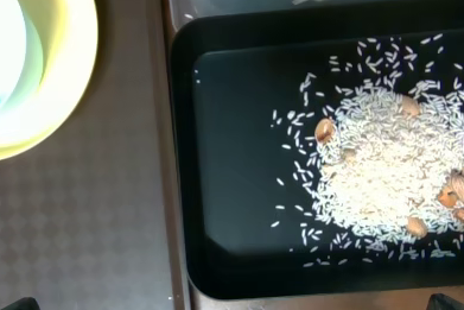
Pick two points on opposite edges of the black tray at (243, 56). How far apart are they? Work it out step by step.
True size ≈ 19.2 cm
Edge pixels: (380, 3), (399, 287)
Apparent size = √((399 − 380)² + (287 − 3)²) = 285 px
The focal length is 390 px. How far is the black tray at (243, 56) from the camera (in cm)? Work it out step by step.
Distance = focal length × true size ÷ apparent size = 390 × 19.2 ÷ 285 = 26.3 cm
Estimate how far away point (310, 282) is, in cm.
27.6
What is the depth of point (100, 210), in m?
0.30
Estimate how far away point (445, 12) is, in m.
0.26
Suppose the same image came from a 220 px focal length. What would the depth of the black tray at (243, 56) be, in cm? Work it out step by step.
Distance = focal length × true size ÷ apparent size = 220 × 19.2 ÷ 285 = 14.8 cm
